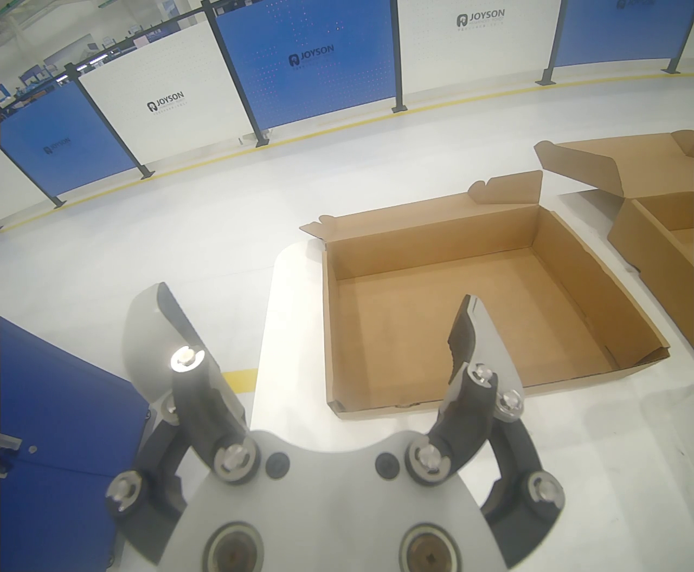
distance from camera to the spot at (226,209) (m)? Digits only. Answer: 2.131
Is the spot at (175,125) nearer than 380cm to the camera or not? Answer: yes
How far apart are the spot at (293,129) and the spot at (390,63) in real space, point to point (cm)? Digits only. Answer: 121.0
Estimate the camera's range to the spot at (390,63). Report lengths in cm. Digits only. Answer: 237.5
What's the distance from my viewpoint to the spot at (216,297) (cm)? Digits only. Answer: 151.0
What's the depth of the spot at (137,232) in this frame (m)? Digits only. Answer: 2.226
